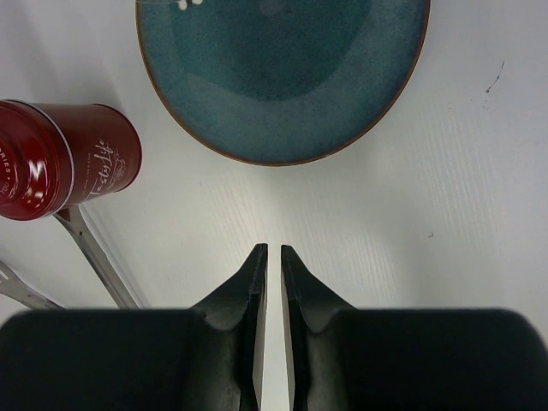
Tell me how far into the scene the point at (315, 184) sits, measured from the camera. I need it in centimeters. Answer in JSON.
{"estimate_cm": 29.6}
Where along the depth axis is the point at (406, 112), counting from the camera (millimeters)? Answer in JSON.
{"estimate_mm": 266}
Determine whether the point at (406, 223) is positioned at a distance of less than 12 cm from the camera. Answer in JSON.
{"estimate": false}
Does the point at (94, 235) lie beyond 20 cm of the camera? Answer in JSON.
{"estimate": true}
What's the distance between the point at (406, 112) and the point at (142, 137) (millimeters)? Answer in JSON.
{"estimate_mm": 236}
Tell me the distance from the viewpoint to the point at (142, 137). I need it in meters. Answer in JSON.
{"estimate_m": 0.316}
